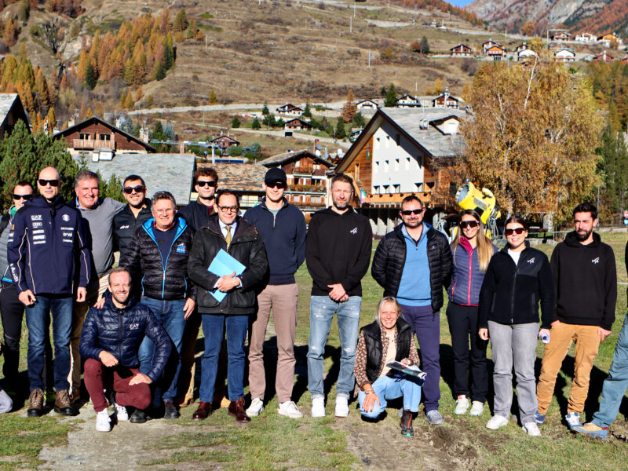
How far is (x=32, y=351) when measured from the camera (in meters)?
6.43

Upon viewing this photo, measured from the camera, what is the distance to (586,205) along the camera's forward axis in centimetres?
667

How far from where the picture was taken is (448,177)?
41127 millimetres

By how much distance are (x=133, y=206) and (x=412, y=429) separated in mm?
3510

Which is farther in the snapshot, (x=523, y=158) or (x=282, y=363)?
(x=523, y=158)

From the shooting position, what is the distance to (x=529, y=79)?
126ft

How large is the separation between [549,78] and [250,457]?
3681 centimetres

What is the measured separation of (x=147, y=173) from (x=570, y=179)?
27.3 meters

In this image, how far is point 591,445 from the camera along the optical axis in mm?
6136

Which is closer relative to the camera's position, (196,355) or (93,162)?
(196,355)

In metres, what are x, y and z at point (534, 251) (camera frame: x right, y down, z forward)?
(2.14, 0.16, 6.66)

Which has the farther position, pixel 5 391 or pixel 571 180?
pixel 571 180

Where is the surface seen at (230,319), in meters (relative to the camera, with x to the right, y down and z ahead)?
(-0.82, 0.82, 6.59)

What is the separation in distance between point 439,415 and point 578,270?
1.93 meters

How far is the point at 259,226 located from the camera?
22.2ft

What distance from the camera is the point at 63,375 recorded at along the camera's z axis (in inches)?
257

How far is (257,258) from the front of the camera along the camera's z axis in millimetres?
6490

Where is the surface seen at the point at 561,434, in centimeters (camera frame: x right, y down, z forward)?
(232, 187, 646)

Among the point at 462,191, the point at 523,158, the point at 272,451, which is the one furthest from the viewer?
the point at 523,158

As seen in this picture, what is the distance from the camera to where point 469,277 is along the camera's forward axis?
6.94m

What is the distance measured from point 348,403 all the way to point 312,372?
65cm

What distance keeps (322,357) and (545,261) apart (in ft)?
7.78

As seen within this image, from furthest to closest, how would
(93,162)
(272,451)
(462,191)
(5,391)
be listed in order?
(93,162) > (462,191) > (5,391) > (272,451)
